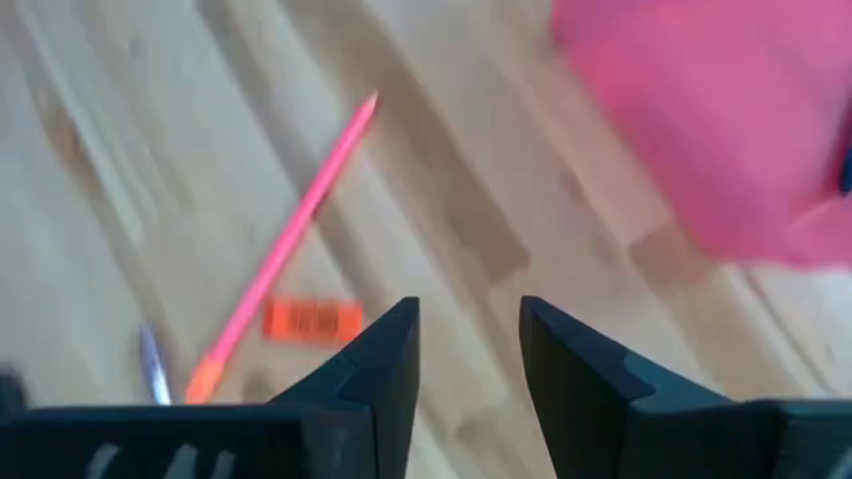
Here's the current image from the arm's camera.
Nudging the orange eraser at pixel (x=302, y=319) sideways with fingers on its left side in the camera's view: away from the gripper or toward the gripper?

Toward the gripper.

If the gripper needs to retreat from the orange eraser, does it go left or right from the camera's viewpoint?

Right.

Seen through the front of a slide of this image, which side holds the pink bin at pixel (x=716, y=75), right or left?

Right.

